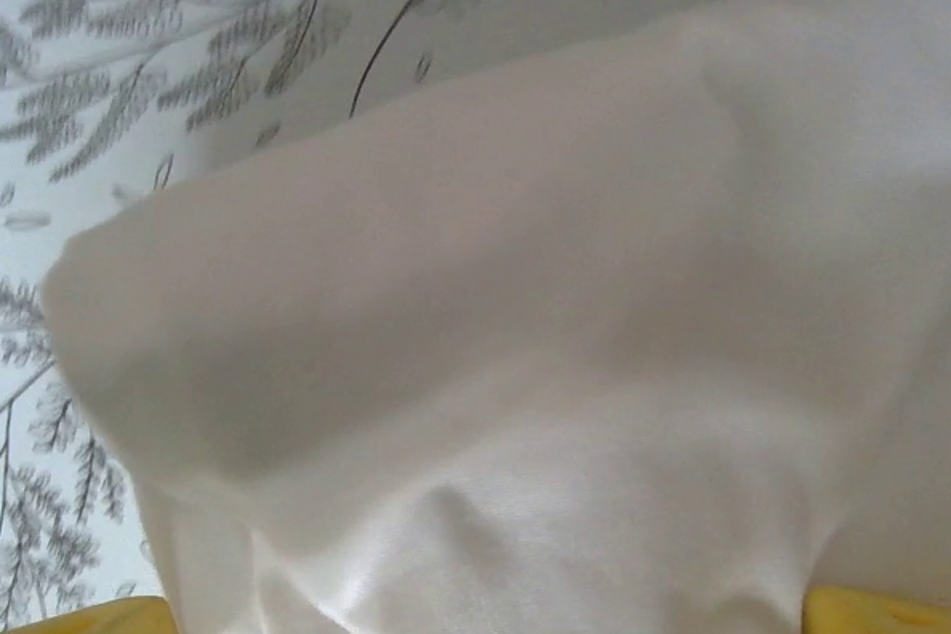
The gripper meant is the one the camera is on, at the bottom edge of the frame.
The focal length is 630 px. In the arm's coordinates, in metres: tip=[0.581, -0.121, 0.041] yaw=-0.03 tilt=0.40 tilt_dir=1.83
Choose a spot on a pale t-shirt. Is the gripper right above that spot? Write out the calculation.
Pale t-shirt: at (573, 482)
Spot straight below the gripper: (490, 612)
Gap right in the picture: about 0.012 m
Gap up in the picture: about 0.020 m
Picture right, in the arm's axes = (cos(yaw), sin(yaw)) = (cos(-0.03), sin(-0.03)) = (1.000, -0.030)
Picture up, in the arm's axes = (-sin(yaw), cos(yaw)) = (0.030, 1.000)
Move = gap right * picture right + gap up * picture up = 0.012 * (1.000, -0.030) + 0.020 * (0.030, 1.000) = (0.013, 0.020) m
Target = tip + move = (0.581, -0.121) + (0.013, 0.020) = (0.594, -0.101) m
Length of the move = sqrt(0.013^2 + 0.020^2) = 0.024 m
Lined up (within 0.02 m)? 0.024 >= 0.02, so no
